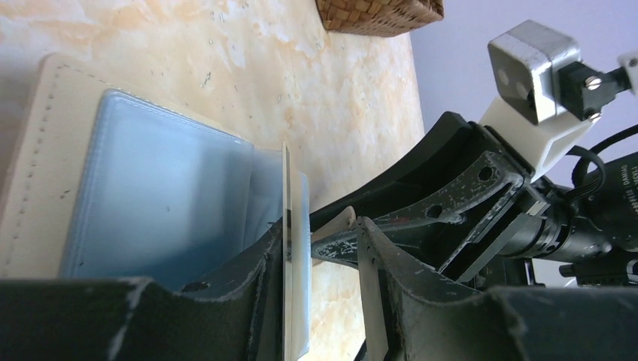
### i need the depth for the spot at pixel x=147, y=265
3.7 in

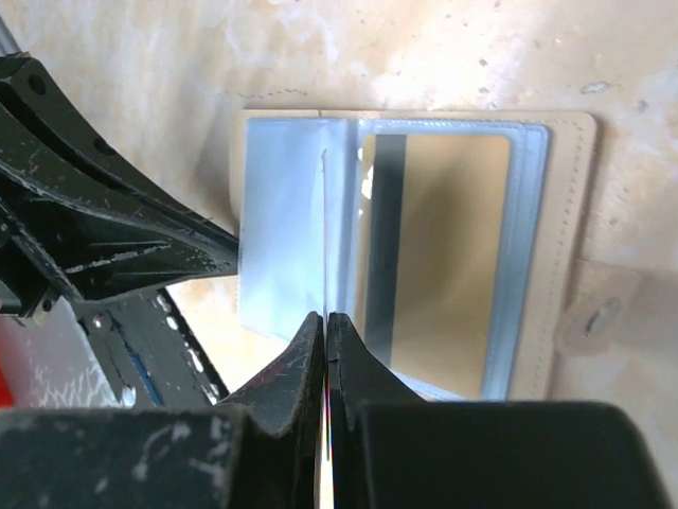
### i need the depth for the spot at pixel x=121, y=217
7.6 in

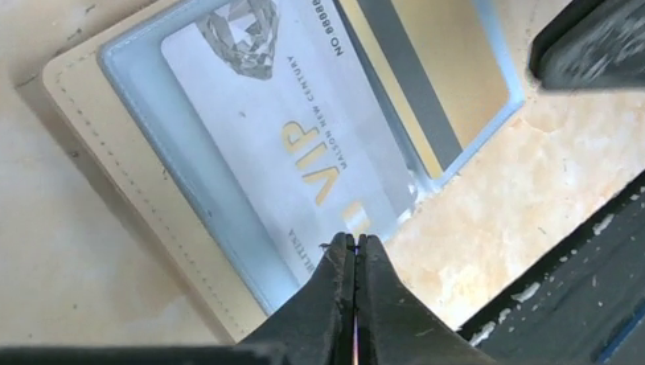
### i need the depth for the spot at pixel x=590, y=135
10.4 in

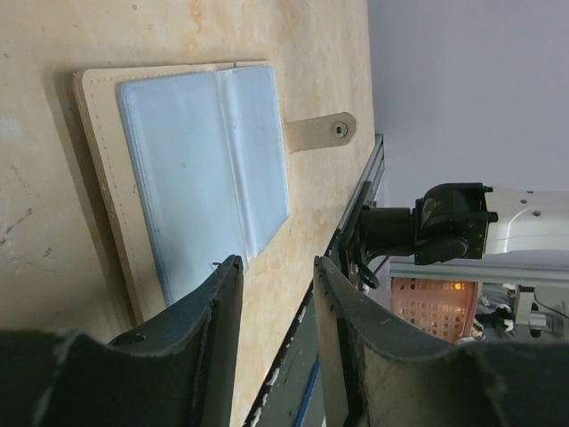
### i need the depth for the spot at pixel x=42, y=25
3.9 in

